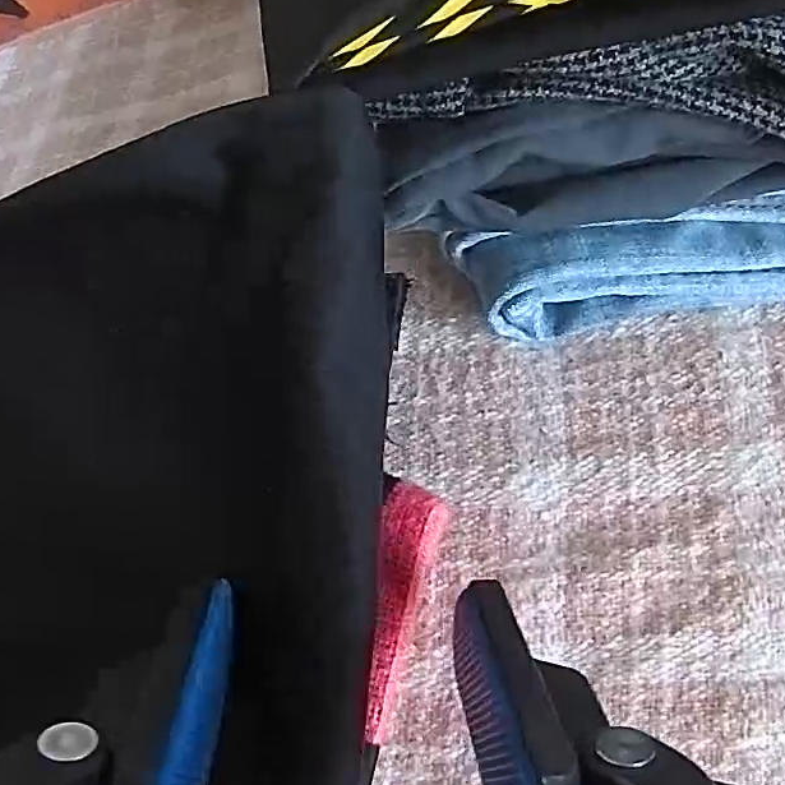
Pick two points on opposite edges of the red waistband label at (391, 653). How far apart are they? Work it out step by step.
Actual size ≈ 5.5 cm
Opposite edges: (376, 748), (420, 486)
Apparent size = √((420 - 376)² + (748 - 486)²) = 266 px
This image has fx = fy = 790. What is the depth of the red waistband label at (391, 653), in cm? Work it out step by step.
Depth = focal length · actual size / apparent size = 790 · 5.5 / 266 = 16.3 cm
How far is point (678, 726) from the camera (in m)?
0.128
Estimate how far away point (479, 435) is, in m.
0.172
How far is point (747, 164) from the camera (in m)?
0.146
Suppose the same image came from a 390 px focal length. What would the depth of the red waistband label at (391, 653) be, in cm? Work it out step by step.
Depth = focal length · actual size / apparent size = 390 · 5.5 / 266 = 8.1 cm
